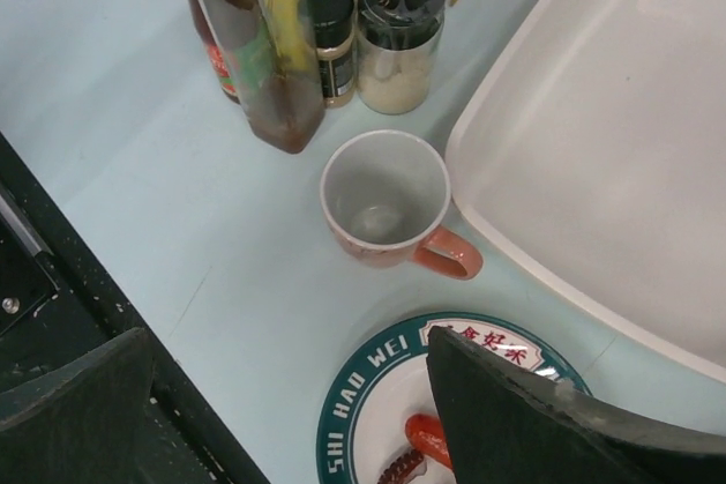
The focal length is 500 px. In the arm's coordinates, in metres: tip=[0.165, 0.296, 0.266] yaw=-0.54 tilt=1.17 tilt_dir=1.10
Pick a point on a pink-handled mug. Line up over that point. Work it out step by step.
Pink-handled mug: pixel (386, 196)
Spot straight below the gripper: (338, 386)
Error right in the picture ≈ 0.042 m
Error up in the picture ≈ 0.143 m
Picture right, in the arm's axes = (cos(yaw), sin(yaw)) = (cos(-0.54), sin(-0.54)) = (0.858, -0.514)
Picture up, in the arm's axes = (-sin(yaw), cos(yaw)) = (0.514, 0.858)
Move = error right × picture right + error up × picture up = 0.042 × (0.858, -0.514) + 0.143 × (0.514, 0.858) = (0.110, 0.101) m
Goal = tip + move = (0.165, 0.296) + (0.110, 0.101) = (0.275, 0.397) m
Length of the move = √(0.110² + 0.101²) = 0.149 m
Already lined up (within 0.02 m)? 0.149 ≥ 0.02, so no
